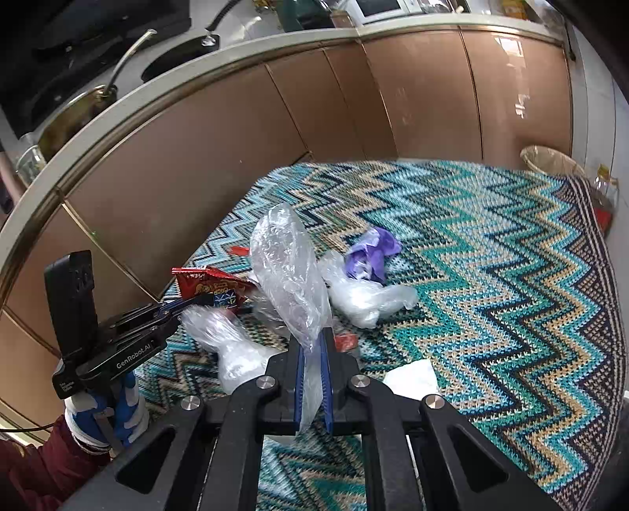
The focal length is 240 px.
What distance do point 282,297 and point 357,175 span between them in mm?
281

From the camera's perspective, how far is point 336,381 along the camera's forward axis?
0.082 metres

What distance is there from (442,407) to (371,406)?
0.025 metres

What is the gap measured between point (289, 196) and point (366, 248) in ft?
0.717

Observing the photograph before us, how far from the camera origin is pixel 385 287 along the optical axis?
171 mm

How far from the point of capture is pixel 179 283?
199 millimetres

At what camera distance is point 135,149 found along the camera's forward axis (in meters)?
0.321

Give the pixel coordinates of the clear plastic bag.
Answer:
(289, 275)

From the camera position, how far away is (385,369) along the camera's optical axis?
0.162 m

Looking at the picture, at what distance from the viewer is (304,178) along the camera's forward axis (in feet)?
1.316

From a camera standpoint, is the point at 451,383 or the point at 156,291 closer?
the point at 451,383

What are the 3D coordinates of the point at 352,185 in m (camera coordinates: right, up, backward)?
(0.060, 0.127, -0.329)

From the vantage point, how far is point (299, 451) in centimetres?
14.2

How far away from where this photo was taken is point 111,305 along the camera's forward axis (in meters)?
0.360

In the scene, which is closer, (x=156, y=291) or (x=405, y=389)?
(x=405, y=389)

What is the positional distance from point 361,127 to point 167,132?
0.726m

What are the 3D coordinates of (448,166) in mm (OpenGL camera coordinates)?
(188, 147, -269)

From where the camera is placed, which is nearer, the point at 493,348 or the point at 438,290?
the point at 493,348
